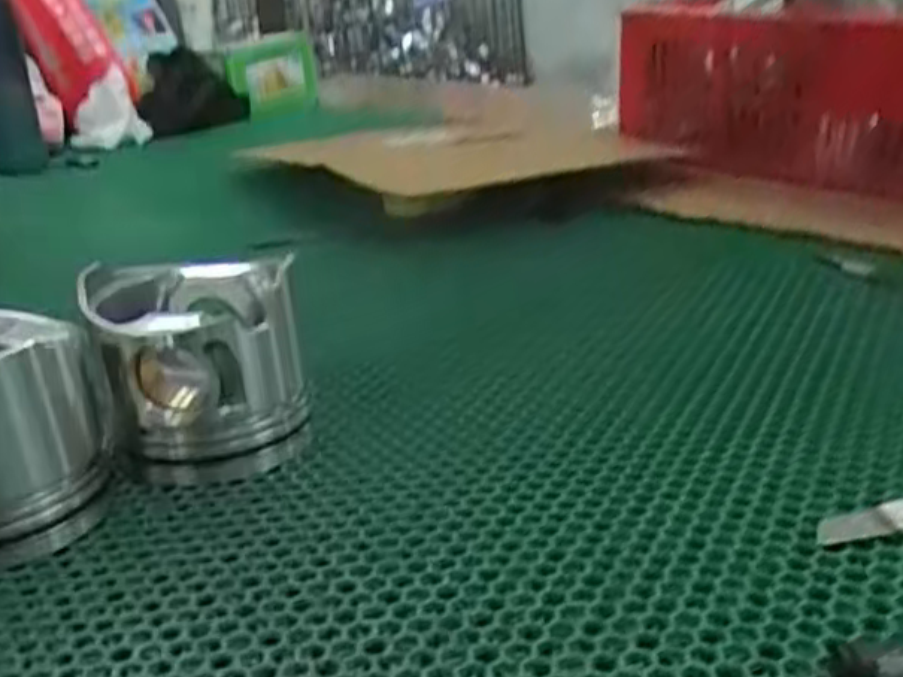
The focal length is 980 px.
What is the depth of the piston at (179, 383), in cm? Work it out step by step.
Edge pixels: (78, 310), (294, 310)
True size ≈ 11.6 cm
Size in pixels = 294 − 78 = 216 px
Distance from the camera = focal length × true size / size in pixels = 980 × 11.6 / 216 = 52.6 cm
